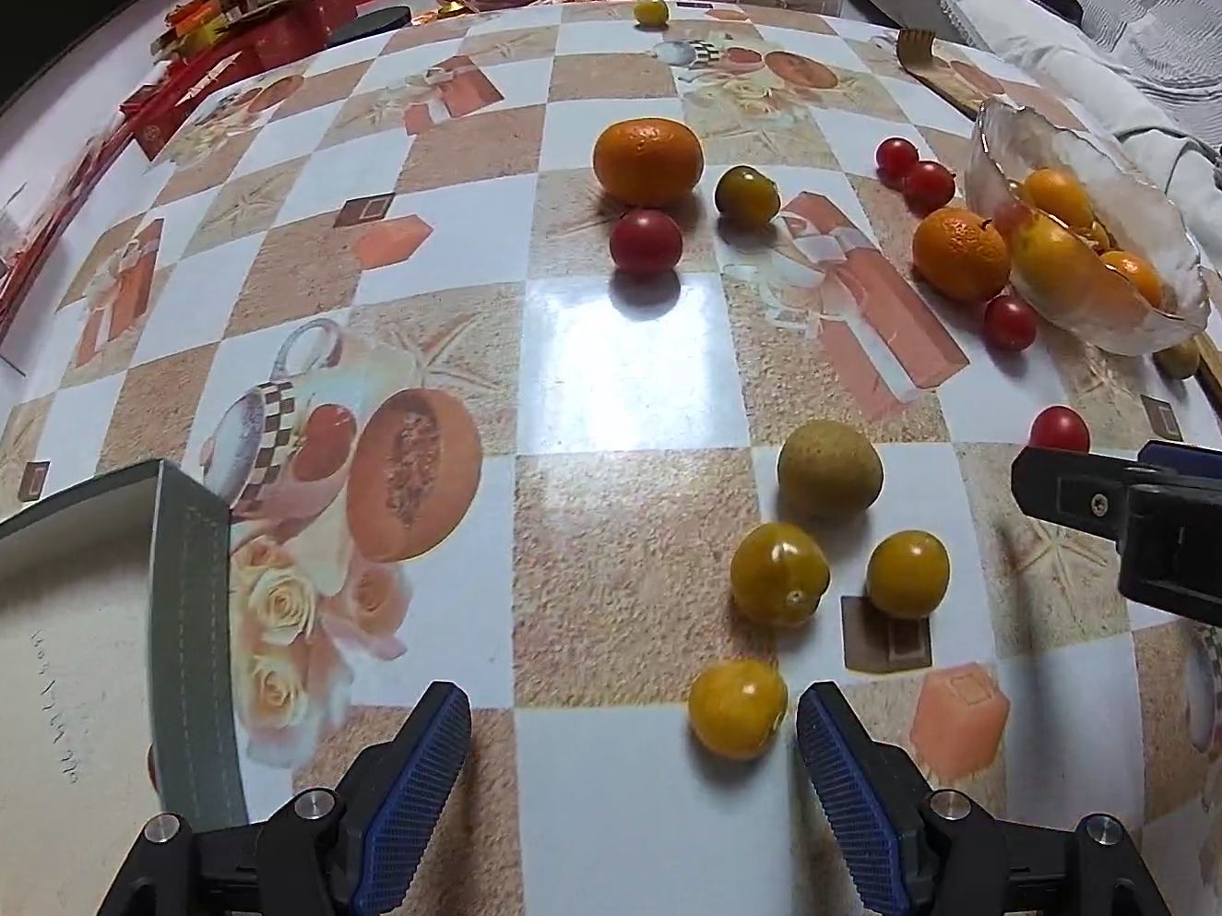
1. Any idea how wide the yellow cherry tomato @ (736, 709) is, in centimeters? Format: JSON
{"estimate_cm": 2.1}
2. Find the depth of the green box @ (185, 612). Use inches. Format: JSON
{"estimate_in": 4.5}
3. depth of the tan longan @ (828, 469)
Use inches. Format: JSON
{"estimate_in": 5.0}
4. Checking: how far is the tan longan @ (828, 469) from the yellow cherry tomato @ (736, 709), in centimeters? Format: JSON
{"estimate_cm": 5.9}
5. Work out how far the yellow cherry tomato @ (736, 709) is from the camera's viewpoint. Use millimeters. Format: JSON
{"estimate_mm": 112}
